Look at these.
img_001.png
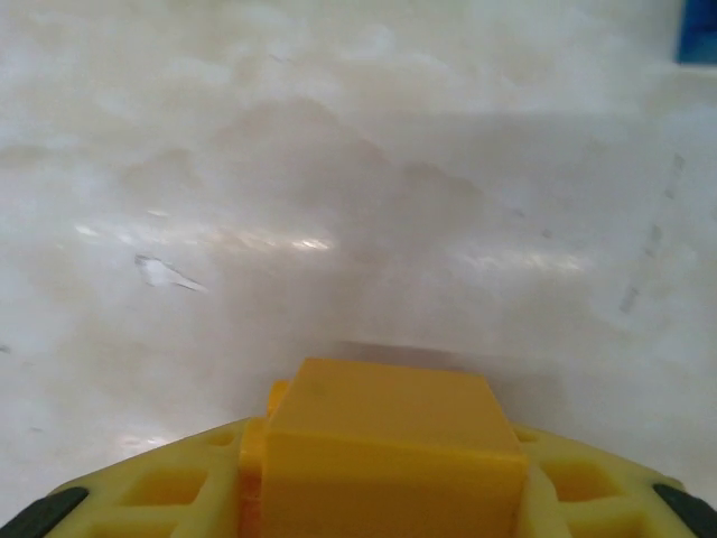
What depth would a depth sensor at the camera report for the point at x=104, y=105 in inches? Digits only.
4.2
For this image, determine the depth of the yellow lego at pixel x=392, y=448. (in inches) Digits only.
2.5
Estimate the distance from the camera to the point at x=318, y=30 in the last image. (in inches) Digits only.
4.0
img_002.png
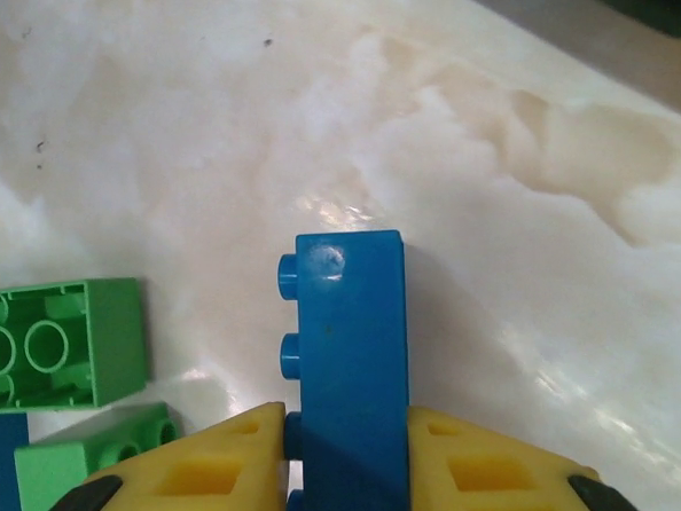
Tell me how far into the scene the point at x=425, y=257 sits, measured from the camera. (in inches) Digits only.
4.5
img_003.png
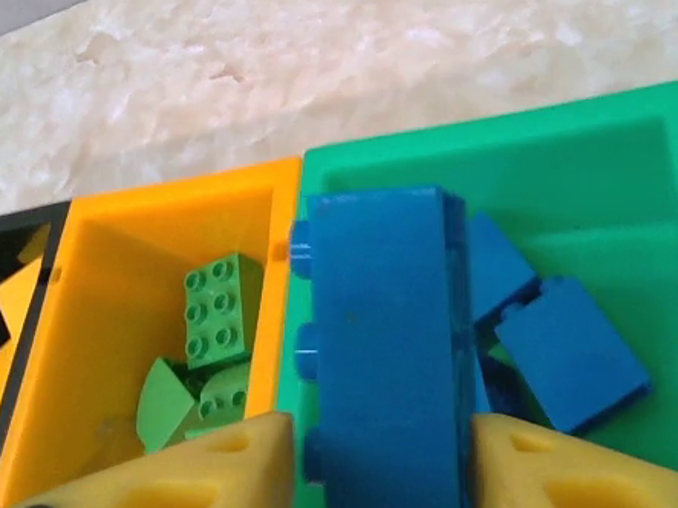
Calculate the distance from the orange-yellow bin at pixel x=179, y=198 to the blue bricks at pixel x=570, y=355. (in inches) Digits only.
5.9
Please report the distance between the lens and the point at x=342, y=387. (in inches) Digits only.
3.4
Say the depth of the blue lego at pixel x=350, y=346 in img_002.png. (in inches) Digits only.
3.2
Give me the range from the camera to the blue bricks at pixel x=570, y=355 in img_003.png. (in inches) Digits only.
7.2
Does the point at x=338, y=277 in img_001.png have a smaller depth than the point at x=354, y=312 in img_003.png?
no
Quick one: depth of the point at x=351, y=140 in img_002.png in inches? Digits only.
4.7
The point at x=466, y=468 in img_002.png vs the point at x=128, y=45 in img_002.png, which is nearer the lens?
point at x=466, y=468 in img_002.png
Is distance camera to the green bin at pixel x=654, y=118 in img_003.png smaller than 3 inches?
no
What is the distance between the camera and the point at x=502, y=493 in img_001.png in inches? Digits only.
2.5
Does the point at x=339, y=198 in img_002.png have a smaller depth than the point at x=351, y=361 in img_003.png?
no
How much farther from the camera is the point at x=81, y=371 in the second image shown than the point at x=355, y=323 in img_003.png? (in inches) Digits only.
1.5
